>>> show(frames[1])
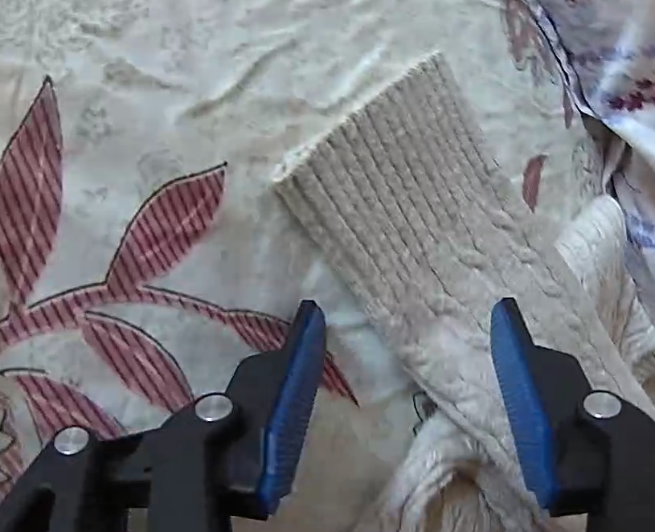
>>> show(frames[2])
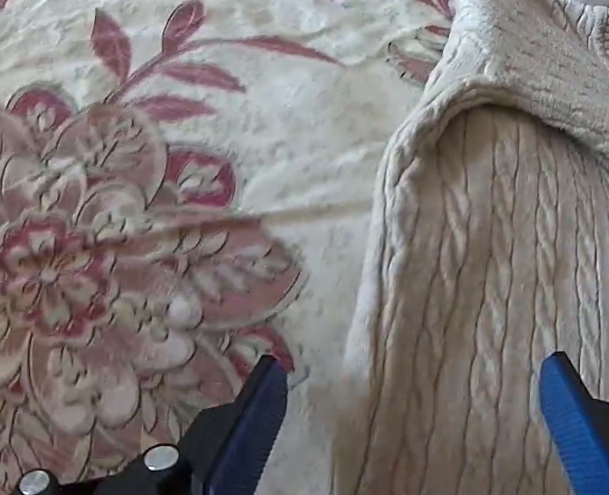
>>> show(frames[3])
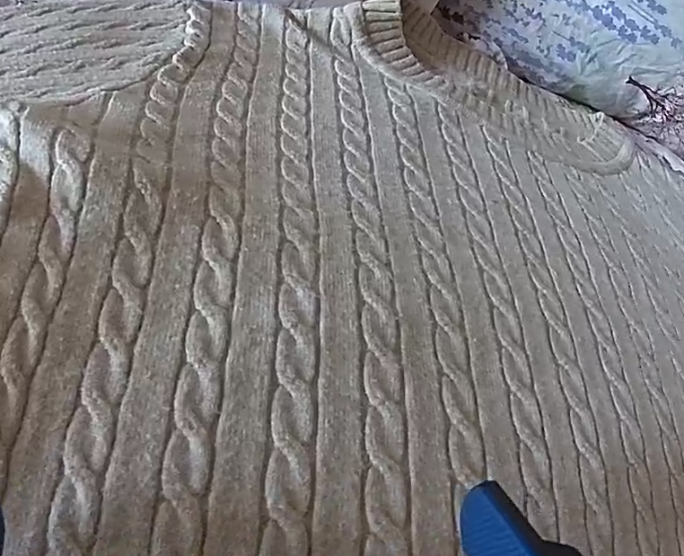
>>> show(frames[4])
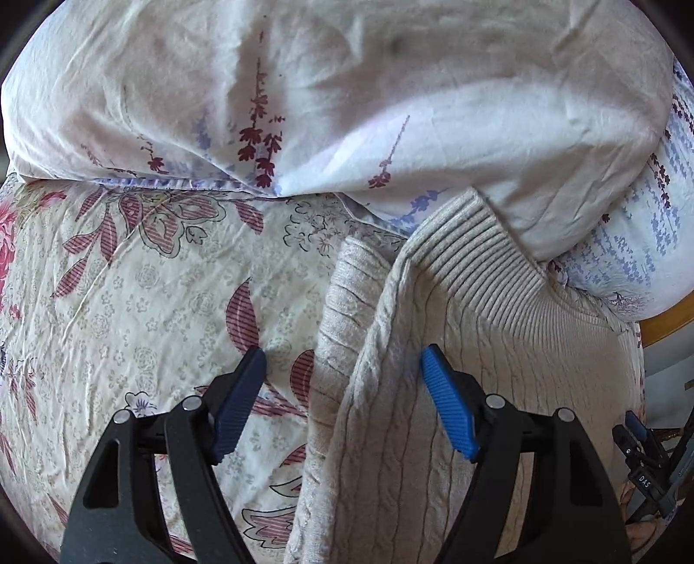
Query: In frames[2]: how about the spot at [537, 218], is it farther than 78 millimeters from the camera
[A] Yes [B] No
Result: A
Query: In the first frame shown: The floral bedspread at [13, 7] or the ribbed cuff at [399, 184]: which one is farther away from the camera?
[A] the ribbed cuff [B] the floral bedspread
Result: A
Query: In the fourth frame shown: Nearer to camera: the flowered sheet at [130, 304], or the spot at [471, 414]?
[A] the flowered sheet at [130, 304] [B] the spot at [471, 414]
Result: B
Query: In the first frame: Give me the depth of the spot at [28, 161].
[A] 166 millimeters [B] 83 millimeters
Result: B
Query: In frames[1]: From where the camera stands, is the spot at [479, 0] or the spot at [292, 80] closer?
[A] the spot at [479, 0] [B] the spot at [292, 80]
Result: B
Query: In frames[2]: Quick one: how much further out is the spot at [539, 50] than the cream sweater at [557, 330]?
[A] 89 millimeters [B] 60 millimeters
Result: B
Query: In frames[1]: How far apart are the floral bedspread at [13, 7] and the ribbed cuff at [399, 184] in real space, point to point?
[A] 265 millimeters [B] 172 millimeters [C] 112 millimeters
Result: C
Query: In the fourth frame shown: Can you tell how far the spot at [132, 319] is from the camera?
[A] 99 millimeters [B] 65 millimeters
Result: A
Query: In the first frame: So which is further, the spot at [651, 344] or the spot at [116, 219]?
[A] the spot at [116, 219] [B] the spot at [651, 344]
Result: B
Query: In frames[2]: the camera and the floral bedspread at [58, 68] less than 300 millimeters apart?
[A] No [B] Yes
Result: B
